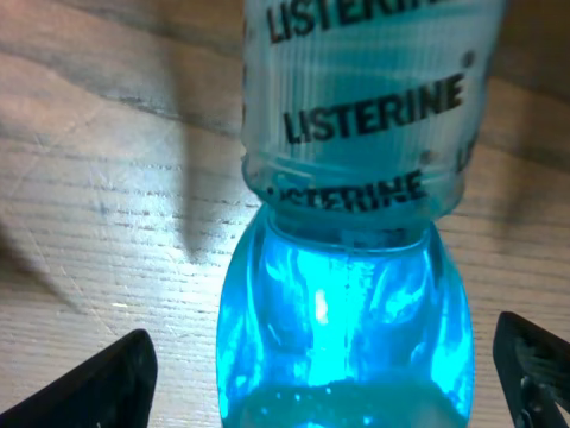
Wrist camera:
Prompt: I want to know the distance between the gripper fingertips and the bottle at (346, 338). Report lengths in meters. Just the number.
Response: 0.019

